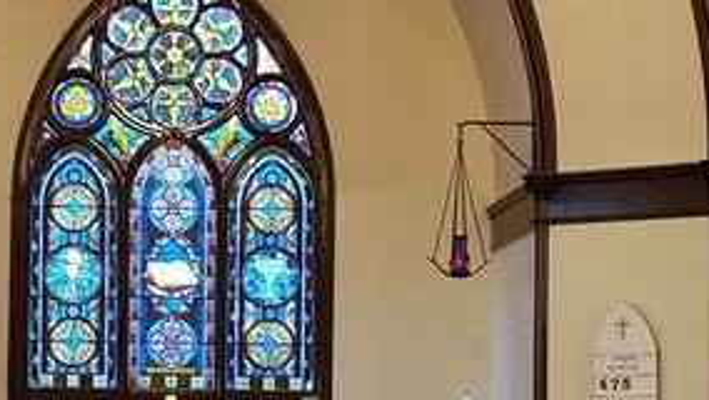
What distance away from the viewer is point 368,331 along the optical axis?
1604 cm

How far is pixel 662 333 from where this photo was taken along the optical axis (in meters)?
12.9

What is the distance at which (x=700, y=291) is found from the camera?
41.9 ft

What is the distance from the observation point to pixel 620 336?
42.7 feet

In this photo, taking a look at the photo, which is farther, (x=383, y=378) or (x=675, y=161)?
(x=383, y=378)

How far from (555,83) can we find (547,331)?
5.72 feet

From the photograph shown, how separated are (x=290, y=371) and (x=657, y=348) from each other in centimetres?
419

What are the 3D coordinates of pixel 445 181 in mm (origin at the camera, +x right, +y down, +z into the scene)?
(765, -157, 16132)

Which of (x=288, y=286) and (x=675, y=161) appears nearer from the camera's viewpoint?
(x=675, y=161)

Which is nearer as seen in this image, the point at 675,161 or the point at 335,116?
the point at 675,161

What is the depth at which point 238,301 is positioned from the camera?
1630 cm

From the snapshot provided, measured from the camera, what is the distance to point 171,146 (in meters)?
16.5

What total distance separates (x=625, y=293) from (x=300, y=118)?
14.2 feet

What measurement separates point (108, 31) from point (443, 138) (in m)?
3.06

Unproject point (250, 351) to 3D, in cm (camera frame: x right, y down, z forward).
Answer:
(-89, 129, 1621)

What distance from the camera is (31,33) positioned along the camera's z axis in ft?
52.7

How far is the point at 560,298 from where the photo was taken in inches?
528

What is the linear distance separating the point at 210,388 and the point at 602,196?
4.36 m

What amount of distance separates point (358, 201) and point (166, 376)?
222cm

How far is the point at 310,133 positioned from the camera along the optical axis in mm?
16443

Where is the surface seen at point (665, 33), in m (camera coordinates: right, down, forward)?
(2.10, -1.12, 13.13)
